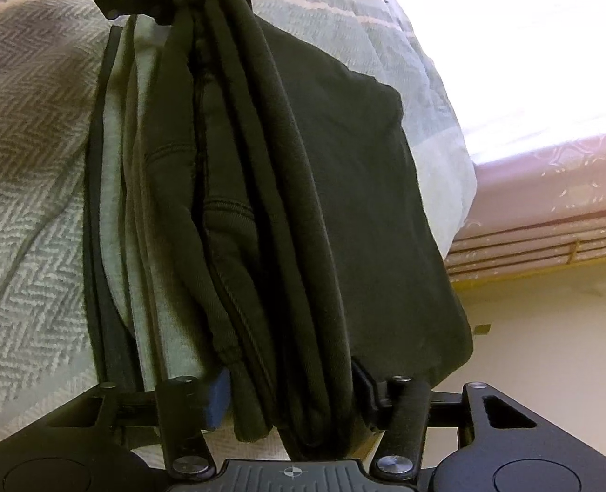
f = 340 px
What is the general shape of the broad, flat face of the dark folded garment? It is roughly rectangular with rounded corners.
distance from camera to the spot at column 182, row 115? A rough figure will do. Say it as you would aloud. twelve centimetres
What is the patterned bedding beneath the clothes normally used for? It is normally used to cover a bed and keep a sleeper warm.
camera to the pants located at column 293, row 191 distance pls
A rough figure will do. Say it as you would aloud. eleven centimetres
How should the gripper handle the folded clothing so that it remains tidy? Grip firmly and keep the folds together.
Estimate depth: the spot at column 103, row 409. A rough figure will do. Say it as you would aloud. seven centimetres
